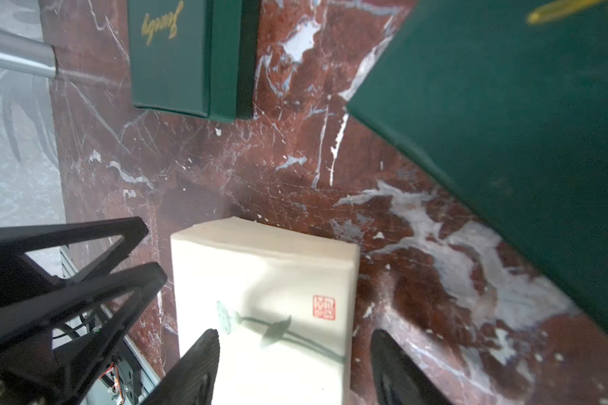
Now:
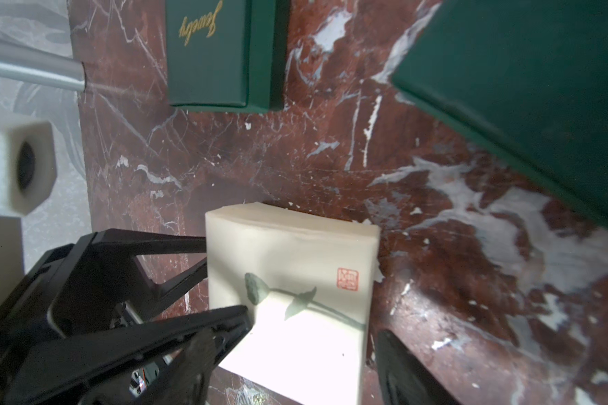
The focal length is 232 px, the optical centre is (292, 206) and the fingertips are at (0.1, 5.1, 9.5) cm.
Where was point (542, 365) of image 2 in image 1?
[491, 397]
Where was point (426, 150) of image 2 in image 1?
[389, 175]
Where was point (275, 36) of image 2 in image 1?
[242, 42]
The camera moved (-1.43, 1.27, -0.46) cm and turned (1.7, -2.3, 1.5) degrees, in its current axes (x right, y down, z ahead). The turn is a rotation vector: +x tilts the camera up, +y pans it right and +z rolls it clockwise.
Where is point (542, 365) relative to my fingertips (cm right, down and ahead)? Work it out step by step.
In image 1: (491, 397)
Lens distortion: small
Without the rotation = (491, 397) rotated by (-1.7, 2.3, -1.5) degrees = (519, 411)
Disparity in y = 411 − 365 = 46 px
Pixels from centre = 411 − 206 = 205 px
Depth = (focal length × move down − pixels from centre × move ahead) / disparity = (232 × 1.27 − 205 × (-0.46)) / 46 = (294.64 − (-94.3)) / 46 = 388.94 / 46 = 8.5 cm
Right of the camera ≈ 9.2 cm
Down from the camera ≈ 5.4 cm
Offset = (right, down, depth) − fingertips = (9.2, 5.4, 8.5) − (0.1, 5.1, 9.5) = (9.1, 0.3, -1.0) cm
Between the fingers? no
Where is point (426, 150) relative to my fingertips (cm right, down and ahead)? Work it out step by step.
In image 1: (389, 175)
Lens distortion: small
Without the rotation = (389, 175) rotated by (-1.7, 2.3, -1.5) degrees = (399, 179)
Disparity in y = 179 − 150 = 29 px
Pixels from centre = 179 − 206 = -27 px
Depth = (focal length × move down − pixels from centre × move ahead) / disparity = (232 × 1.27 − (-27) × (-0.46)) / 29 = (294.64 − 12.42) / 29 = 282.22 / 29 = 9.7 cm
Right of the camera ≈ 5.6 cm
Down from the camera ≈ -2.2 cm
Offset = (right, down, depth) − fingertips = (5.6, -2.2, 9.7) − (0.1, 5.1, 9.5) = (5.5, -7.3, 0.2) cm
Between the fingers? no
